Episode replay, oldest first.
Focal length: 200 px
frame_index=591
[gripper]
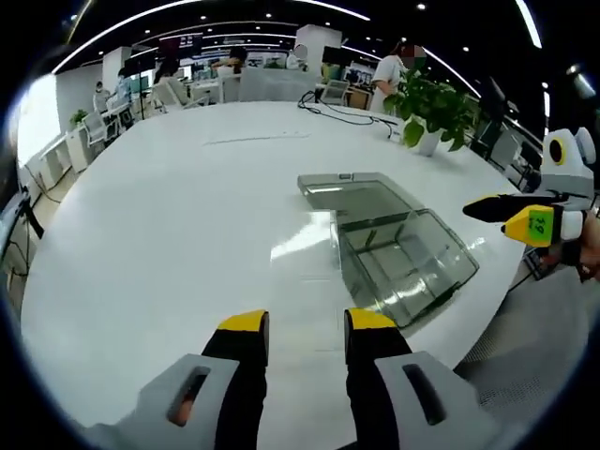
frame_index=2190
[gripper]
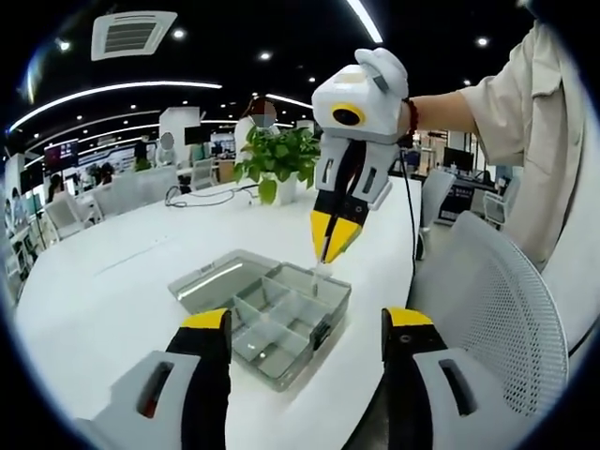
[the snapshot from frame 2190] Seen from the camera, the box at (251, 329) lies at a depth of 225mm.
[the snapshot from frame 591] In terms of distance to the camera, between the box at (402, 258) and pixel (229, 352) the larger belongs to the box at (402, 258).
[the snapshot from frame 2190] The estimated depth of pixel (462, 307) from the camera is 160mm.
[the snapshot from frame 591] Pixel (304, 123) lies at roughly 606mm from the camera.
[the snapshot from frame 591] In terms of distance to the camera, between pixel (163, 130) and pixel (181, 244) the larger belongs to pixel (163, 130).
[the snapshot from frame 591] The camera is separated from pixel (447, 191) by 408mm.
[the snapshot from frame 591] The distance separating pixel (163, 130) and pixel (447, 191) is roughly 906mm.
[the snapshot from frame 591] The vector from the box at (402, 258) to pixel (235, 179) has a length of 279mm.
